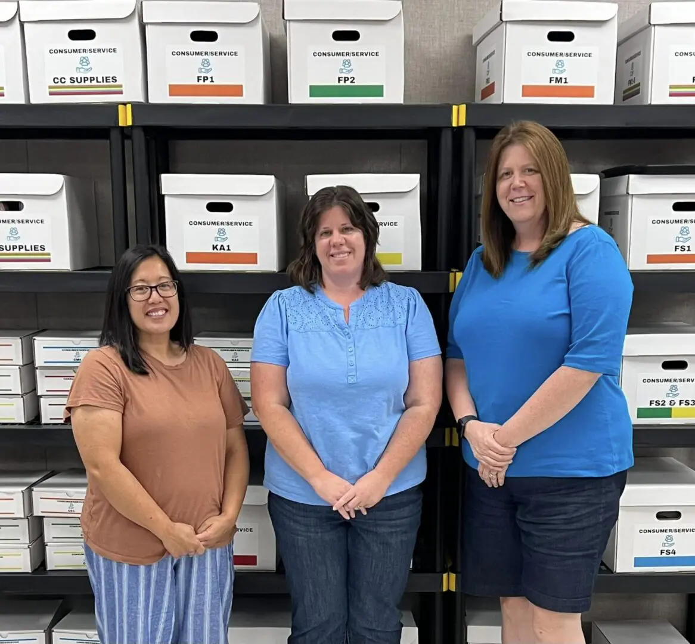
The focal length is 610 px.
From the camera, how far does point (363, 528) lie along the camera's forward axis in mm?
1475

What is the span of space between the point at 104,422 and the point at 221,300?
31.2 inches

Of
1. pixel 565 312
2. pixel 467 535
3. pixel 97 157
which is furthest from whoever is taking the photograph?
pixel 97 157

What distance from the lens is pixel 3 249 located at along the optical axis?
5.63 ft

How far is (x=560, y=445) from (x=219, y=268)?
3.29ft

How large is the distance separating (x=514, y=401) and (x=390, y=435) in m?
0.31

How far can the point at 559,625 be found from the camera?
1421 mm

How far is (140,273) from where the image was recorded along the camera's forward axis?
4.58 ft

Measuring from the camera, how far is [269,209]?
170 centimetres

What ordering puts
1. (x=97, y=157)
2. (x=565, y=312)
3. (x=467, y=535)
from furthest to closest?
(x=97, y=157) > (x=467, y=535) > (x=565, y=312)

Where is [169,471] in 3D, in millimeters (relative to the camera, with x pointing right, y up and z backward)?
(-409, -345, -1397)

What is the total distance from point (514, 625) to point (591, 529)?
394mm

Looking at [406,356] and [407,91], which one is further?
[407,91]

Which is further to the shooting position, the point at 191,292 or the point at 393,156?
the point at 393,156

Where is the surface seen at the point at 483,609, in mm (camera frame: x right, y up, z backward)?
(461, -976, -2066)

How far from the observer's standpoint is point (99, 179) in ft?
6.69

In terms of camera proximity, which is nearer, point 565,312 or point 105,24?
point 565,312

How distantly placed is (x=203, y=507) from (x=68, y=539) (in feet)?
2.19

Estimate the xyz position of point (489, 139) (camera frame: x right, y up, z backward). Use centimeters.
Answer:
(46, 60, -199)

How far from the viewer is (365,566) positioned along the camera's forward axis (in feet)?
4.87

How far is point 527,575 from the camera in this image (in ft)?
4.67

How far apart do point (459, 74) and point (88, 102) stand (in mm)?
1168

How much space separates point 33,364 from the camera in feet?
6.06
